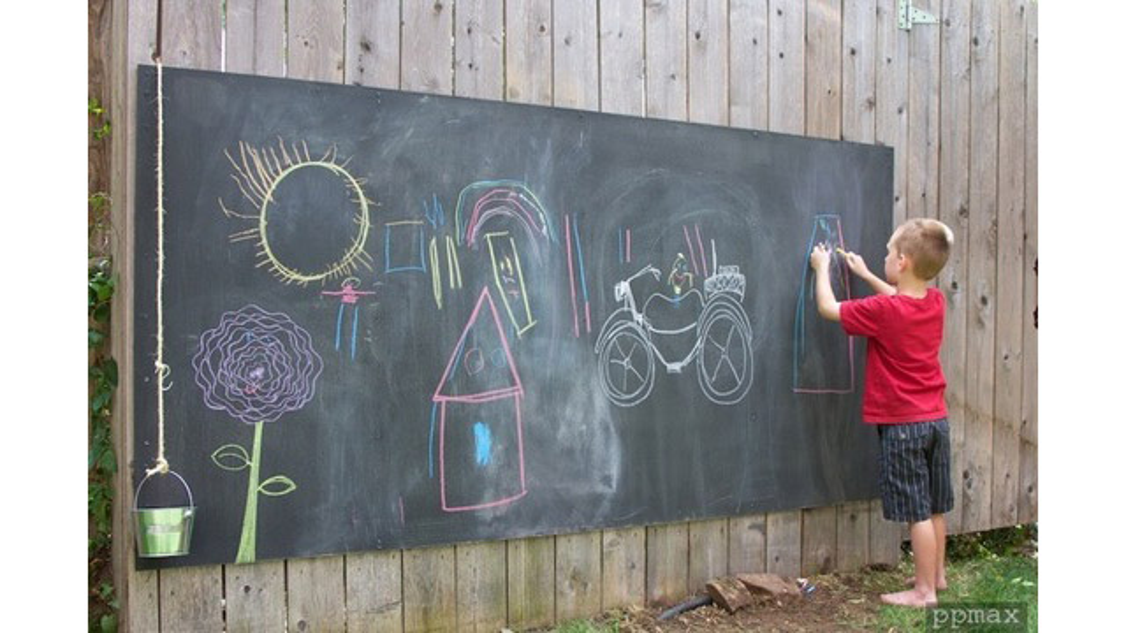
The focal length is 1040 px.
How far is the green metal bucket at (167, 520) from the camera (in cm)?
311.5
